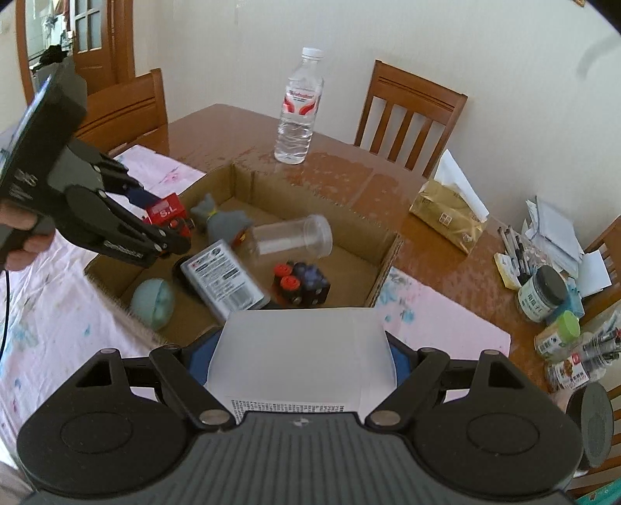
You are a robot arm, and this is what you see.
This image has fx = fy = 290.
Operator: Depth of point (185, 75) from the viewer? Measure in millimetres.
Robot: 1348
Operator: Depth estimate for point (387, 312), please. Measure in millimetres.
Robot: 344
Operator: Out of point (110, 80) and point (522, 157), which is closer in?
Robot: point (522, 157)
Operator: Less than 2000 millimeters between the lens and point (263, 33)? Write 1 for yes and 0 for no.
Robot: 1
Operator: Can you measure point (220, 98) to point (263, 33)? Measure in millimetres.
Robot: 470
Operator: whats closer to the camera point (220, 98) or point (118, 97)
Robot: point (118, 97)
